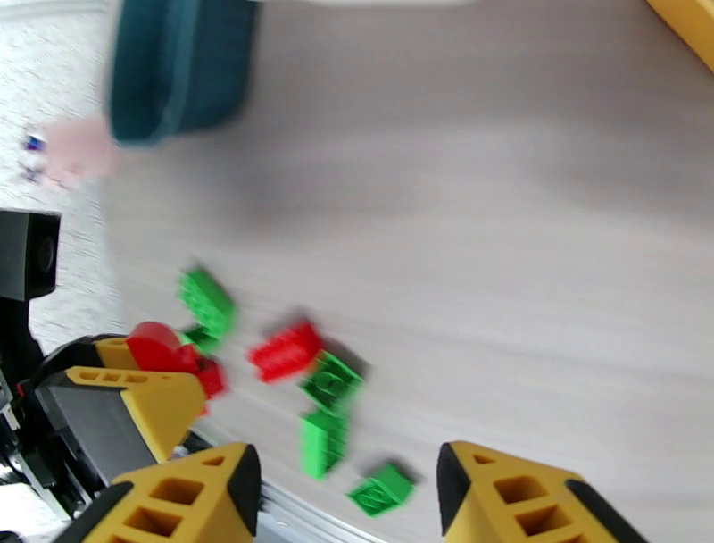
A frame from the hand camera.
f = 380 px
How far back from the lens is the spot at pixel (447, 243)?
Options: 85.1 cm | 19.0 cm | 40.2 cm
19.0 cm
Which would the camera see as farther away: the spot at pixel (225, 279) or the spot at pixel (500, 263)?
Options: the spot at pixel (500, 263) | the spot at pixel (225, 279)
the spot at pixel (225, 279)
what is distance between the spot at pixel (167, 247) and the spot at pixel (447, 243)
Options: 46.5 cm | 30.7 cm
30.7 cm
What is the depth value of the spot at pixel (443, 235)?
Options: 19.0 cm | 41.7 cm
19.0 cm
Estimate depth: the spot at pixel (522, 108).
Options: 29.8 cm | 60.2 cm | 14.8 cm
14.8 cm
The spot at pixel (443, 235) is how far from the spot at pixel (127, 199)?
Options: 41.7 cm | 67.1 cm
41.7 cm
